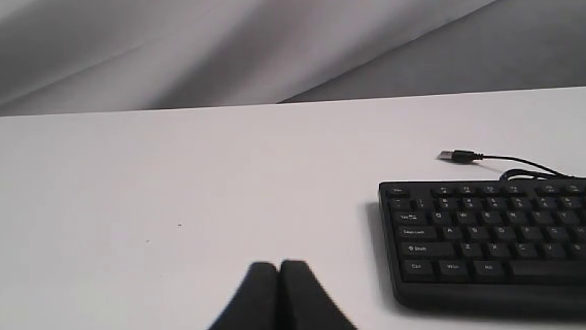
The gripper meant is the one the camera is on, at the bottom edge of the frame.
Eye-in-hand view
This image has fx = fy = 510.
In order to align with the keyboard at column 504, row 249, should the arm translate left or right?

right

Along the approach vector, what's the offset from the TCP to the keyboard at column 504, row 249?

22.4cm

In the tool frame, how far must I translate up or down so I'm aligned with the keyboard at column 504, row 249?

10.0cm down

